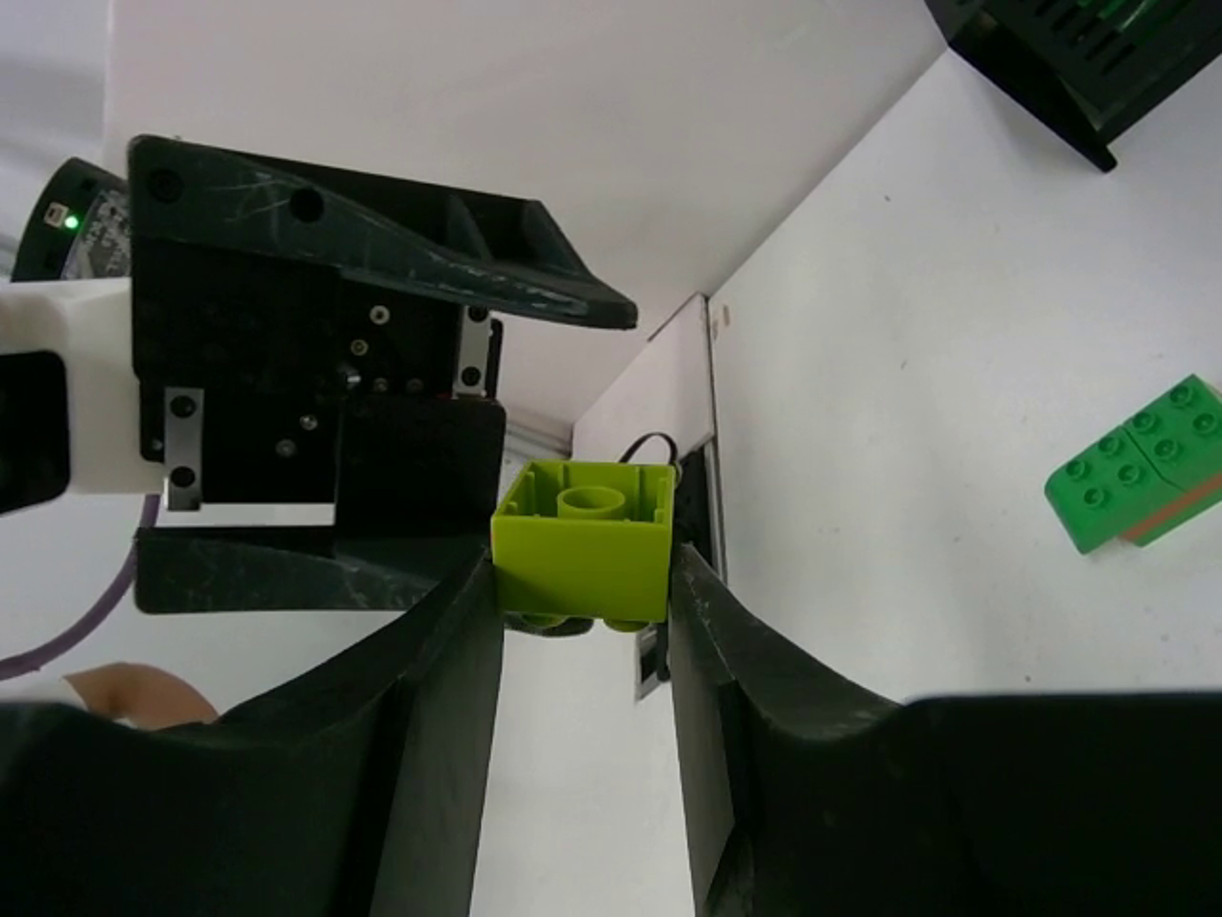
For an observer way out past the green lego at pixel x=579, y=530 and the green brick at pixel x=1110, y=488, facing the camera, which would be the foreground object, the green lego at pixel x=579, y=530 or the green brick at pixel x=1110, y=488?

The green brick

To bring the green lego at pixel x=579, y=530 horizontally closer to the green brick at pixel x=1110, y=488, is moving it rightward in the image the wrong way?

No

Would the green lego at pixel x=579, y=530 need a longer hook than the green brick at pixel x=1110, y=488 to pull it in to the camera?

No

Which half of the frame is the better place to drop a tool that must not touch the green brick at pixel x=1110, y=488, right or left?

Left

